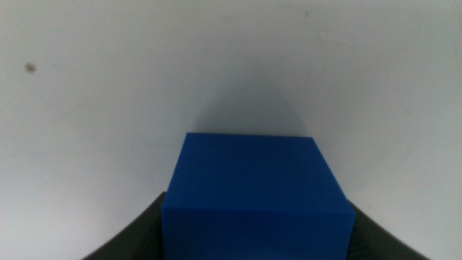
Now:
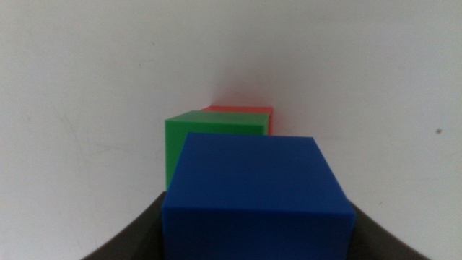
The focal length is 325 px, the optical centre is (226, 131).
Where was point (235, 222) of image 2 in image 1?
moved
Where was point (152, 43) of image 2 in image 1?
out of view
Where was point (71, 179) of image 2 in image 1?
out of view
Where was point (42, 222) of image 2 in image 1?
out of view
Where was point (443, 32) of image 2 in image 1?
out of view
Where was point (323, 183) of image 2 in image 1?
on the gripper
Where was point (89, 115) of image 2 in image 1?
out of view
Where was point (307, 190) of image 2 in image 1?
on the gripper
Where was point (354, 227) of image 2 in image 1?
on the gripper
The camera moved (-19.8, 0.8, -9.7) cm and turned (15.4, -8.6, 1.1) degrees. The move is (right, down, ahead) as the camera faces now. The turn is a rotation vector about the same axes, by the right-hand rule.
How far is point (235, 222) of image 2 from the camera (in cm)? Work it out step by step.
In image 1: it moved, so can't triangulate
Depth: about 9.6 cm
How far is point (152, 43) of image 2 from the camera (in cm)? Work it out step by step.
In image 1: out of view, so can't triangulate
Depth: about 25.3 cm
